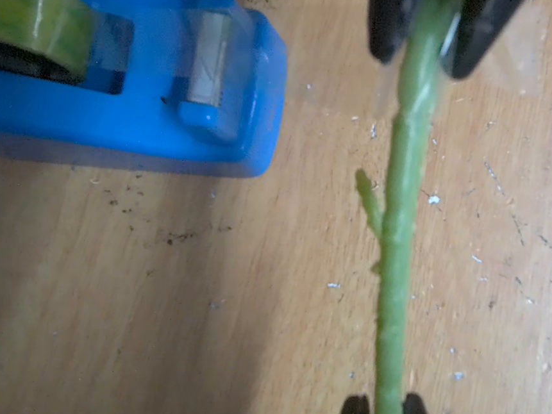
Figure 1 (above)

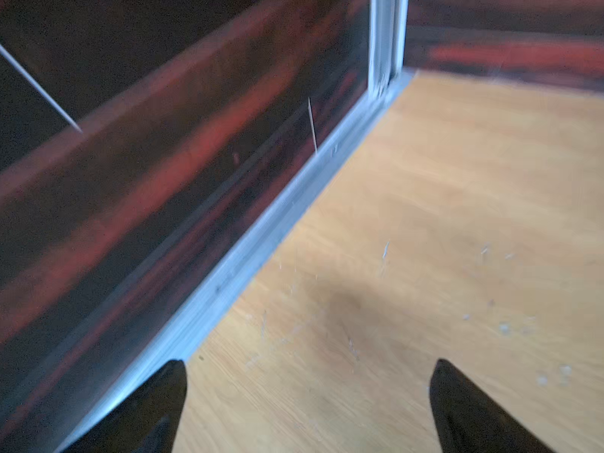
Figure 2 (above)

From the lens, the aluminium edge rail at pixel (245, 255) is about 28.0 centimetres away.
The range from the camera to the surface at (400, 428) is 17.0 centimetres.
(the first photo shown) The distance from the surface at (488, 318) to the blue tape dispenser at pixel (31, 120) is 15.5 centimetres.
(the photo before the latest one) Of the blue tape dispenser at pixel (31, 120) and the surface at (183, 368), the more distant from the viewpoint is the surface at (183, 368).
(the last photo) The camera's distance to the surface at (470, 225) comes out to 24.0 centimetres.
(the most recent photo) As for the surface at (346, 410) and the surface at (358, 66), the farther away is the surface at (358, 66).
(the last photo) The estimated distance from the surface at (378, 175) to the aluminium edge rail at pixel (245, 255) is 17.8 centimetres.
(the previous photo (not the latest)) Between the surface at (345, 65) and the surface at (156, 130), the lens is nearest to the surface at (156, 130).
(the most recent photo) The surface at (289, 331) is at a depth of 22.1 centimetres.
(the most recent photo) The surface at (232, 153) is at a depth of 29.7 centimetres.
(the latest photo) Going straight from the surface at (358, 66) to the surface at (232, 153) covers 29.7 centimetres.
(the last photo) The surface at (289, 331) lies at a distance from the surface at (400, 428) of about 10.2 centimetres.
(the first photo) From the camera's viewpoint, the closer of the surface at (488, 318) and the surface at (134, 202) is the surface at (488, 318).
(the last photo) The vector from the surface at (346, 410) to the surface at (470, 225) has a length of 18.8 centimetres.
